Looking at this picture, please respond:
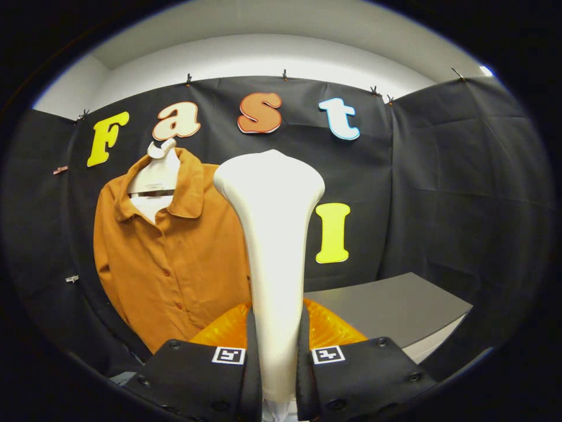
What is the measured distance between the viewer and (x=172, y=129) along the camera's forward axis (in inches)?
26.55

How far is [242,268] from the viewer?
35.2 centimetres

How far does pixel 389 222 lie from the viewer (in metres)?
0.906

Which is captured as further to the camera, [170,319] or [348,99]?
[348,99]

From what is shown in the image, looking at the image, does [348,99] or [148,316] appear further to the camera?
[348,99]

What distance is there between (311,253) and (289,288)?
2.495 ft

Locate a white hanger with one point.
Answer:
(158, 170)

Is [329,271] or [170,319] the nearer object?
[170,319]

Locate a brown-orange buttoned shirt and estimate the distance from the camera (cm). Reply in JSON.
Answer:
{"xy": [170, 258], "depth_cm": 33.4}

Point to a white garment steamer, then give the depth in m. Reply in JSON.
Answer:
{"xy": [272, 235], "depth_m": 0.111}

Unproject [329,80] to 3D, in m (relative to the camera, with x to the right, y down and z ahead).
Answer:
(0.276, -0.852, 0.815)

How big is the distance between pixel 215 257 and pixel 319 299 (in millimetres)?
300

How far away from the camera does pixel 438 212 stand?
2.200ft

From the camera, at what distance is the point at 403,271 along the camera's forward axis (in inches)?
33.24

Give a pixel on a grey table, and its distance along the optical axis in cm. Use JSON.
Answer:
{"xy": [398, 304], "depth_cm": 35.9}

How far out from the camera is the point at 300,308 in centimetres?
10.6

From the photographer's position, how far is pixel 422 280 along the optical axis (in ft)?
1.460

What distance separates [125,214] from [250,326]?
1.198 feet

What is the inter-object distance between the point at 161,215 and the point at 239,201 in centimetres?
29.8

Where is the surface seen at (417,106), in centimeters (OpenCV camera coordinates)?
(74.5, -66.6, 68.5)

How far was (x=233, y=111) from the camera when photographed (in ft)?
2.399
